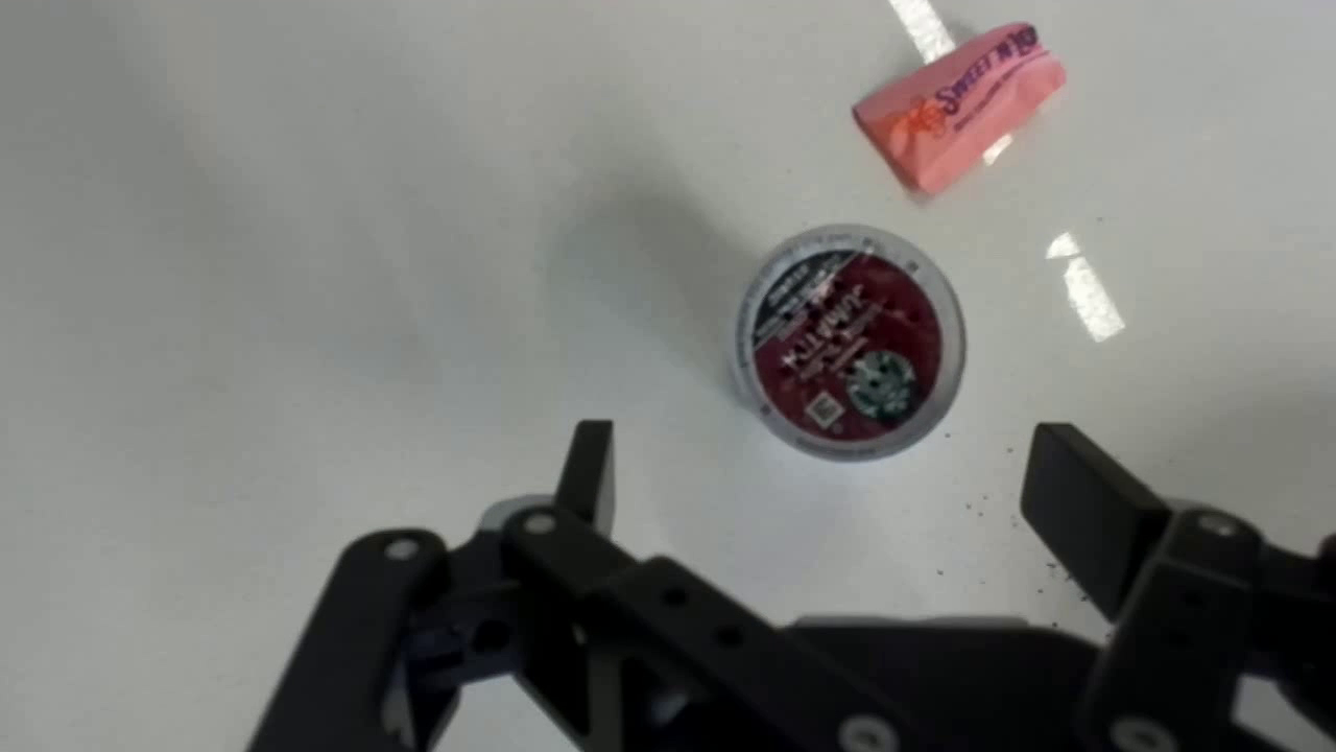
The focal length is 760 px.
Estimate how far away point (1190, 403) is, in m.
0.208
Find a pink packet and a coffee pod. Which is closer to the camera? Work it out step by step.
Pink packet: at (960, 109), depth ≈ 20.8 cm
Coffee pod: at (849, 345), depth ≈ 16.5 cm
Comparison: 16.5 < 20.8
Answer: coffee pod
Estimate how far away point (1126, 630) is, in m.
0.087
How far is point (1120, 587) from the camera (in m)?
0.129
